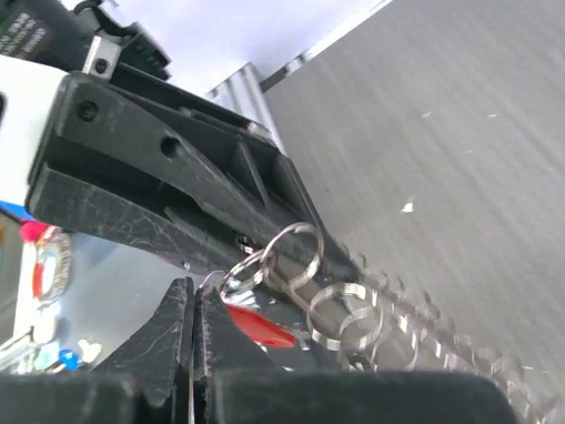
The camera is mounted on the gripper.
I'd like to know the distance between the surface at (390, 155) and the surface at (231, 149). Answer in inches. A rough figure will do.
16 inches
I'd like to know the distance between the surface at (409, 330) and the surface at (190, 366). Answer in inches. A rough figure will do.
4 inches
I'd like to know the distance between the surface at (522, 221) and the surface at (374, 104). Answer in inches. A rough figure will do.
10 inches
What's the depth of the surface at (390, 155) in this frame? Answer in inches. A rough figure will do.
23 inches
